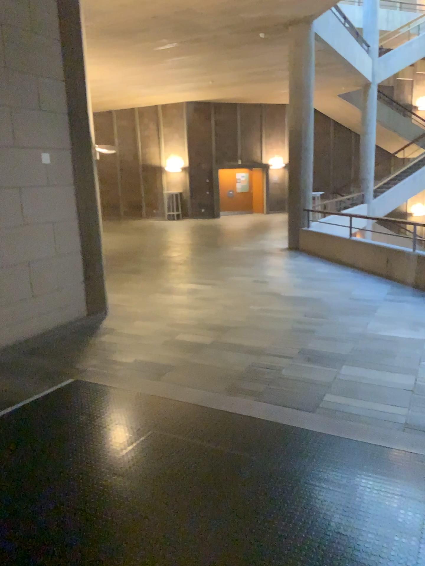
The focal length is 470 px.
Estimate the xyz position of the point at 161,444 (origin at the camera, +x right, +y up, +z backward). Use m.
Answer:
(-0.31, -1.04, -2.94)

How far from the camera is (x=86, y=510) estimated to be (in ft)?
7.63

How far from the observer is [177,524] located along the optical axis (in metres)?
2.23

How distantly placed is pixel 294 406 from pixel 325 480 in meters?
0.92

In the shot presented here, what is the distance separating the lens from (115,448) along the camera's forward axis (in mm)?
2887

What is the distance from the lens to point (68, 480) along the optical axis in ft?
8.43

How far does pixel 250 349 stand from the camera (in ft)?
15.3

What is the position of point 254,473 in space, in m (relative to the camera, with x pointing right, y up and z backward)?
(0.24, -1.09, -2.63)

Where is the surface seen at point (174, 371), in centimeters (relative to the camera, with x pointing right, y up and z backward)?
(-32, -83, -416)

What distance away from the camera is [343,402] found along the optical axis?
3514 millimetres

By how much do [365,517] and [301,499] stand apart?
0.31 meters

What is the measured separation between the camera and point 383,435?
10.0 feet

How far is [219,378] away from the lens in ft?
13.2

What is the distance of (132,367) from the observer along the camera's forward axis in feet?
14.0

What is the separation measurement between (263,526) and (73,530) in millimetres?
879
